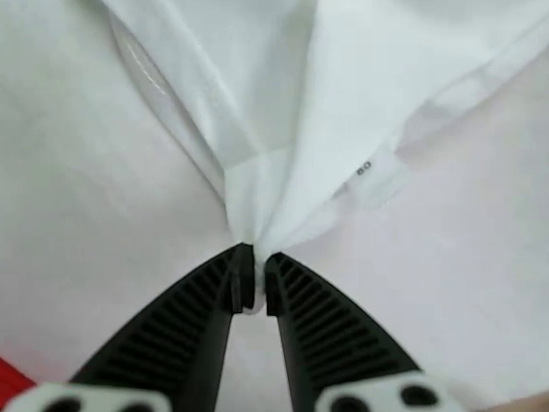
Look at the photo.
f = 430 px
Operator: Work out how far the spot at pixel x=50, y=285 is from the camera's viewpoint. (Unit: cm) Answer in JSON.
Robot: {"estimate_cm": 20.2}
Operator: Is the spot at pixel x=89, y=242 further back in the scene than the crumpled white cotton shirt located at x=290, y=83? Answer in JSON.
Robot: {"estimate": true}
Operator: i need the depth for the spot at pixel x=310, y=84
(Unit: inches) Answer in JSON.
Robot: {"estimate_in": 6.0}
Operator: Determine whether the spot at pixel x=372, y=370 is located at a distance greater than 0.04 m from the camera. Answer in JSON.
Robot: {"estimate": true}
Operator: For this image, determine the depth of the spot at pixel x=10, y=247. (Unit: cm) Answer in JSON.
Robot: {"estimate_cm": 20.0}
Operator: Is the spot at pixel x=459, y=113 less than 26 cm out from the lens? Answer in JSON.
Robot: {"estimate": true}
